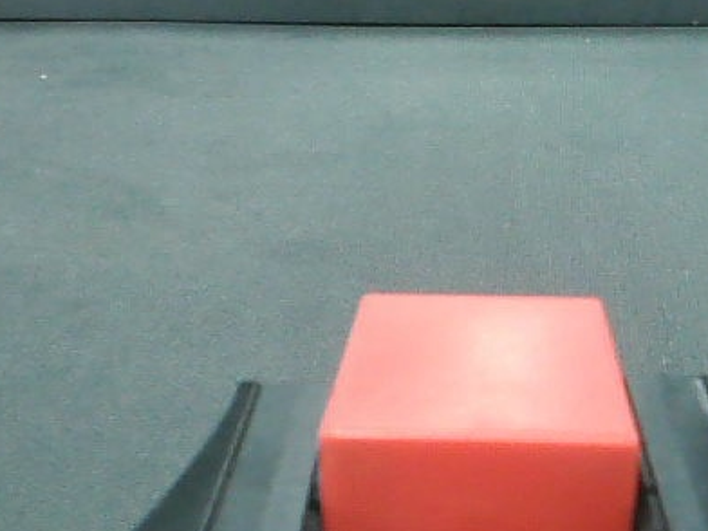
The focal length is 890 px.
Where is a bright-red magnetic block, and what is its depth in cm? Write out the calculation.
Position in the image: (481, 443)
Opposite edges: (320, 476), (638, 476)
Apparent size = 638 − 320 = 318 px
Physical size ≈ 3.2 cm
Depth = focal length × physical size / apparent size = 890 × 3.2 / 318 = 9.0 cm
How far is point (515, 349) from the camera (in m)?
0.104
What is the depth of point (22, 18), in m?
0.979
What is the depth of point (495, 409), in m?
0.093
